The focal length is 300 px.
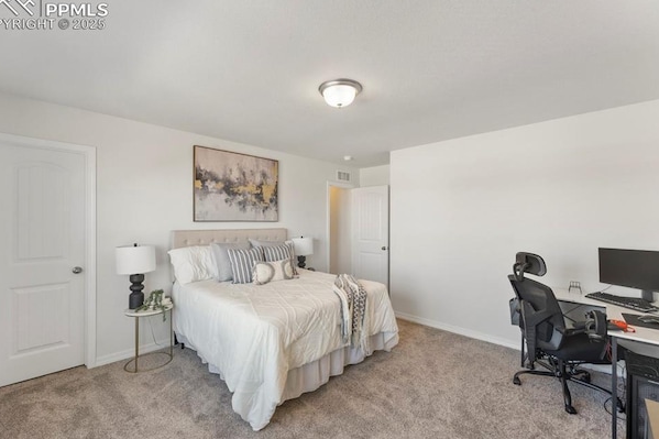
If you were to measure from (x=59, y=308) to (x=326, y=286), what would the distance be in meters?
2.44

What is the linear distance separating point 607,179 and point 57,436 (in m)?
4.72

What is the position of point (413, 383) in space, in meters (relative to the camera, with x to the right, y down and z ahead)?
(0.71, 1.40, 2.56)

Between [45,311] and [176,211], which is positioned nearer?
[45,311]

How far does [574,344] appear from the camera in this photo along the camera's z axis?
231cm

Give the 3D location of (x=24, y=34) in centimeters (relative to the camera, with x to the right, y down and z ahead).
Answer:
(-170, -103, 167)

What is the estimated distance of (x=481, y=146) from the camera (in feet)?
11.8

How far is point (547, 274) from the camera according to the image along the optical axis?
3149 mm

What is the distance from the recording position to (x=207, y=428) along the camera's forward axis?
1.97 m

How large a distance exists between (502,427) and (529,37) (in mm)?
2422

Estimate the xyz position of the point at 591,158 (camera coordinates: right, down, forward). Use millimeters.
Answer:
(2457, -566, 2916)

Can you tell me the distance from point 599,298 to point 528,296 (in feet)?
2.34

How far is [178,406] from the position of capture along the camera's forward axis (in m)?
2.19

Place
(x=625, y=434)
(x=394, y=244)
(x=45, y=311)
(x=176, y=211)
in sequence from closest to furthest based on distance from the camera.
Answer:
(x=625, y=434)
(x=45, y=311)
(x=176, y=211)
(x=394, y=244)

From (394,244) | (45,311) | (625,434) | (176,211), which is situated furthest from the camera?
(394,244)

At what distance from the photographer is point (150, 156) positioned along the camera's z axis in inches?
126

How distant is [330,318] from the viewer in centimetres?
252

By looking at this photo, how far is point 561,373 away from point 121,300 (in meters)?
3.97

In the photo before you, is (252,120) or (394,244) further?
(394,244)

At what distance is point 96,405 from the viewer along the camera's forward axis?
2.18m

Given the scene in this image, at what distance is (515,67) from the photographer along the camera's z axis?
206 centimetres

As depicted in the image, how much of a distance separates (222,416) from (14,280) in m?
2.10

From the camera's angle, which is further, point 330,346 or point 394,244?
point 394,244
